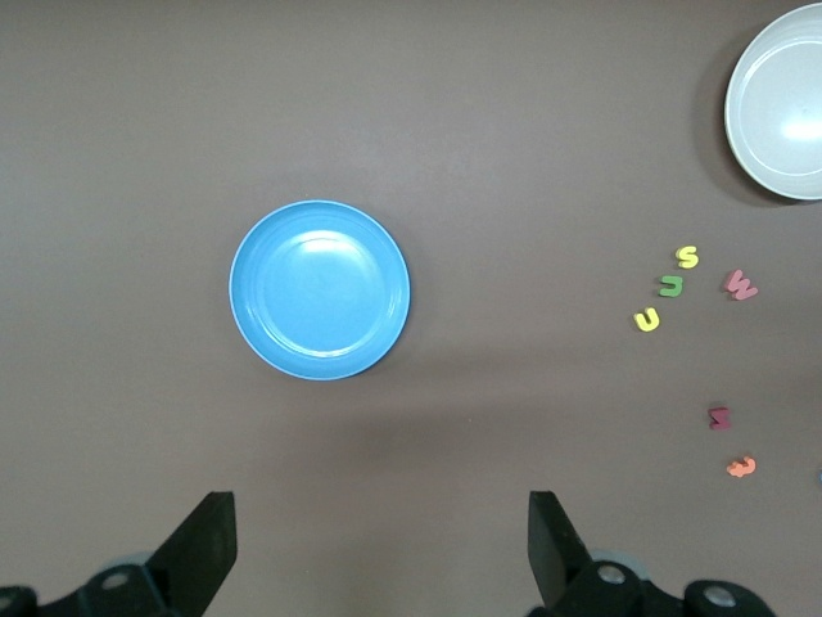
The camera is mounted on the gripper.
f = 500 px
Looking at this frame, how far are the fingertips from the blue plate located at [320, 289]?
41.9 centimeters.
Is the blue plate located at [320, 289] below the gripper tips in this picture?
No.
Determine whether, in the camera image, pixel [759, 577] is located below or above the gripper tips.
Below.
